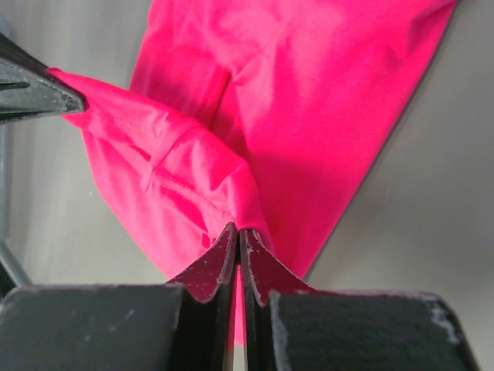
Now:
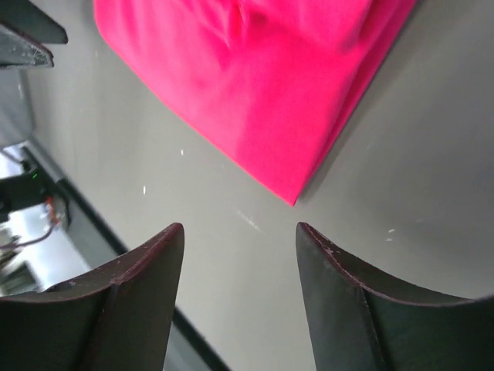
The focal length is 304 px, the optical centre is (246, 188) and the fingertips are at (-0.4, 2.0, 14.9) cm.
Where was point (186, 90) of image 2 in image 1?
[171, 258]
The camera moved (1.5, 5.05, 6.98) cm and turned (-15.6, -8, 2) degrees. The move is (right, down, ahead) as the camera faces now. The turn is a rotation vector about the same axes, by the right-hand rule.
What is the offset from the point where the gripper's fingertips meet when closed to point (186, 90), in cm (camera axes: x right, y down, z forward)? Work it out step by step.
In image 1: (171, 258)
Lens distortion: small
Corrected for the turn = (171, 258) rotated by (15.6, 8, -2) degrees = (217, 175)
Shift in y = 175 − 90 = 85 px
Pixels from centre = 175 − 188 = -13 px
Depth = (focal length × move down − pixels from centre × move ahead) ÷ shift = (304 × 5.05 − (-13) × 6.98) ÷ 85 = (1535.2 − (-90.74)) ÷ 85 = 1625.94 ÷ 85 = 19.1 cm
Right of the camera = (x − centre x) × depth ÷ focal length = (186 − 246) × 19.1 ÷ 304 = -3.8 cm
Down from the camera = (y − centre y) × depth ÷ focal length = (90 − 188) × 19.1 ÷ 304 = -6.2 cm
Offset = (right, down, depth) − fingertips = (-3.8, -6.2, 19.1) − (-0.4, 2.0, 14.9) = (-3.4, -8.2, 4.2) cm
If I closed now, would that point be between the fingertips? no
